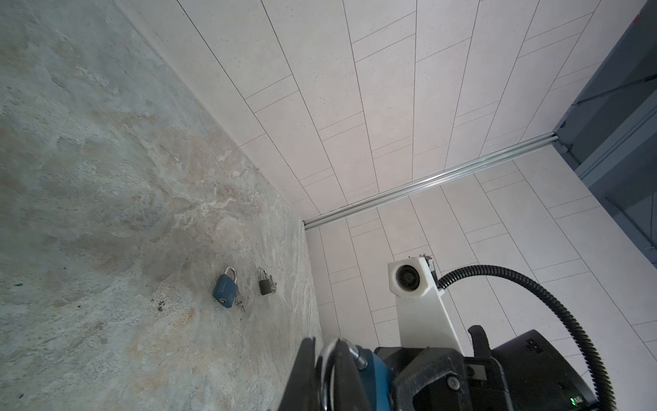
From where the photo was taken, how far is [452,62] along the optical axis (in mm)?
528

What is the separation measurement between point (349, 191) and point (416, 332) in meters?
0.704

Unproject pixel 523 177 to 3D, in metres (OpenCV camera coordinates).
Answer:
(0.718, -0.134, 0.798)

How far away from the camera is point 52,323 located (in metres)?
0.178

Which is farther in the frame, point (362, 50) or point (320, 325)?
point (320, 325)

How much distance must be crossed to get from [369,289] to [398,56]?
25.91 inches

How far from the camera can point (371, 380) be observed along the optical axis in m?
0.118

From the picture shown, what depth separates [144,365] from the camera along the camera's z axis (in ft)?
0.753

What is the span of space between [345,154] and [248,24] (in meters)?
0.397

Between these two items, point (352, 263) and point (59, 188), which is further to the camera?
point (352, 263)

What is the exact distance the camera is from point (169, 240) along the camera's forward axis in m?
0.302

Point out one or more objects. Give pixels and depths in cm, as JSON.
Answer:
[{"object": "dark padlock", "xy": [266, 284], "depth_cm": 48.9}, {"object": "small key", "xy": [240, 303], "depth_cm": 40.0}]

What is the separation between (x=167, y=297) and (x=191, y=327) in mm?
50

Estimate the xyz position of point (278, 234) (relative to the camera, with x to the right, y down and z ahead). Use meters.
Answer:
(-0.112, 0.042, 0.661)

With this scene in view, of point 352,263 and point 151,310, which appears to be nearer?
point 151,310

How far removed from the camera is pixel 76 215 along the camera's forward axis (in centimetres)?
21.4

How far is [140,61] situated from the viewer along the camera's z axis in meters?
0.351

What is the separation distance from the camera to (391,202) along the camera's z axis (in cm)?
92.7
